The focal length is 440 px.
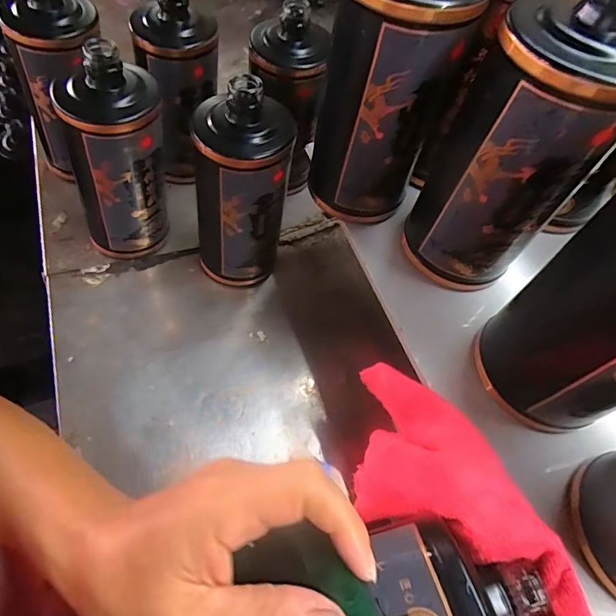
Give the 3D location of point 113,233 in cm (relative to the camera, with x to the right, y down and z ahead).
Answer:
(-18.3, -7.1, 39.9)

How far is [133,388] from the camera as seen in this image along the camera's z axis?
0.376 meters

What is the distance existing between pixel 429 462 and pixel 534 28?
226mm

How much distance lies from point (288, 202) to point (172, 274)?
0.170 metres

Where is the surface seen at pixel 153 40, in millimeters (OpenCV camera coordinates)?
(-136, -237, 365)

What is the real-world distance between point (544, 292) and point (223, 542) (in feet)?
0.662

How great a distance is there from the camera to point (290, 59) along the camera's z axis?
37.7 cm

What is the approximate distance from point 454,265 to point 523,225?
53 mm

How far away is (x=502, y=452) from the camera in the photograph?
30.5cm

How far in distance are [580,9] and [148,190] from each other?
1.030 ft

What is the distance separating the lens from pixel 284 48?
14.99 inches

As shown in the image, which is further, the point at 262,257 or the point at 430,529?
the point at 262,257

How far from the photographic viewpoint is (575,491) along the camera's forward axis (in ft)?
0.870

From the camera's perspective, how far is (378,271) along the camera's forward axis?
33.6 centimetres

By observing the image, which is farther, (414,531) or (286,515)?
(414,531)

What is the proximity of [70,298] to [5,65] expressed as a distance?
0.640 meters

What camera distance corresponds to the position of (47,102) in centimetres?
38.6

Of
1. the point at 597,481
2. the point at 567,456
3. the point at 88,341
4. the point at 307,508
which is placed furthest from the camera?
the point at 88,341

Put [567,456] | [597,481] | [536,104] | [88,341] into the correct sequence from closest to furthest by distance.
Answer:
[536,104] → [597,481] → [567,456] → [88,341]

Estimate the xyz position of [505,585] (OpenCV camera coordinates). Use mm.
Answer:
(92, 129, 230)

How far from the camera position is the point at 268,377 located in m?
0.403

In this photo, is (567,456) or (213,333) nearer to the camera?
(567,456)

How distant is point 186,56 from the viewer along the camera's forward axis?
0.368 metres
